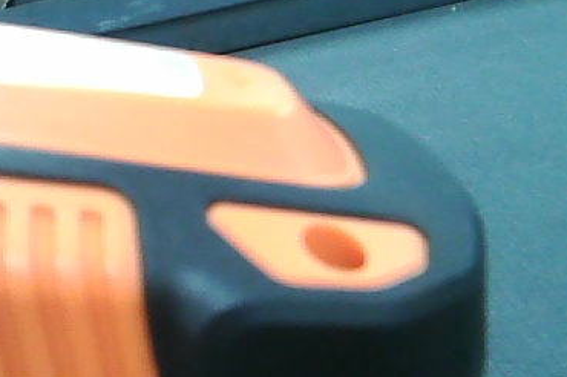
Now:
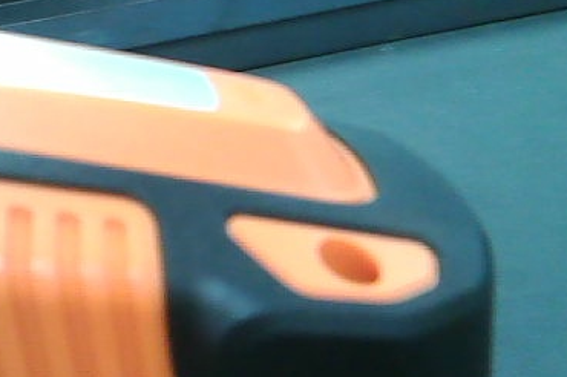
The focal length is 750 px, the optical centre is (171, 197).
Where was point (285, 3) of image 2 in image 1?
out of view
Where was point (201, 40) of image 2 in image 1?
[256, 6]
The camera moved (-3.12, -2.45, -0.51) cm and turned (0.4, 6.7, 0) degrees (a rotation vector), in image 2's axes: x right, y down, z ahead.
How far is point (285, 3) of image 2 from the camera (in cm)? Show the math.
Same point in image 1: out of view, so can't triangulate
Depth by eye ≈ 72.5 cm
